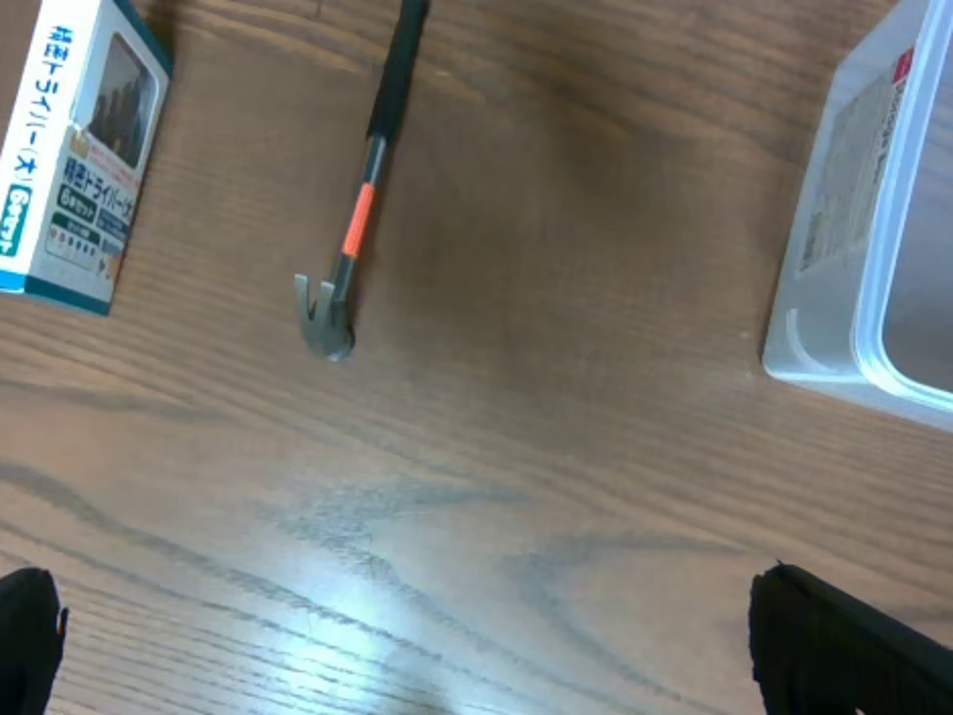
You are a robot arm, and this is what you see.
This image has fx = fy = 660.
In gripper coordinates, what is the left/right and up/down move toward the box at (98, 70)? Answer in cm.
Go 13.1 centimeters to the left and 6.4 centimeters up.
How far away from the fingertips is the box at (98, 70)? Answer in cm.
Distance is 26.1 centimeters.
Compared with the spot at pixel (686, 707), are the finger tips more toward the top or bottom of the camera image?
The finger tips are nearer the top of the camera image than the spot at pixel (686, 707).
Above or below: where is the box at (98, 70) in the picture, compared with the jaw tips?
The box at (98, 70) appears above the jaw tips in the picture.
